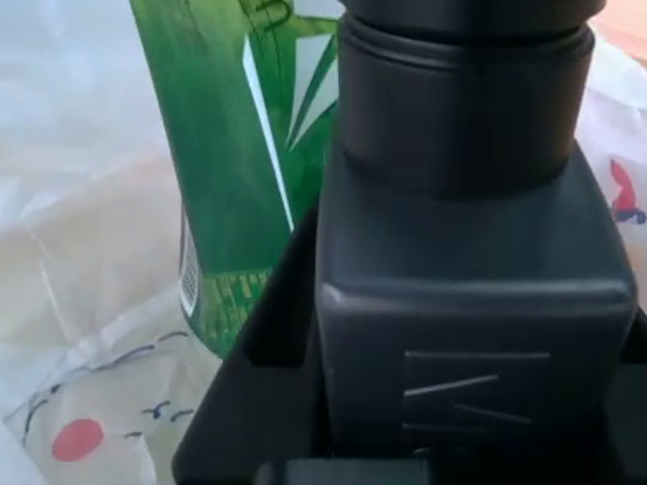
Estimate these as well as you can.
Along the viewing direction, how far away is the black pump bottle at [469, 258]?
Roughly 63 millimetres
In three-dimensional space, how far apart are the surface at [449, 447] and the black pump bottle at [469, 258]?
Roughly 28 millimetres
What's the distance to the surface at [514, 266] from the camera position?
Roughly 61 millimetres
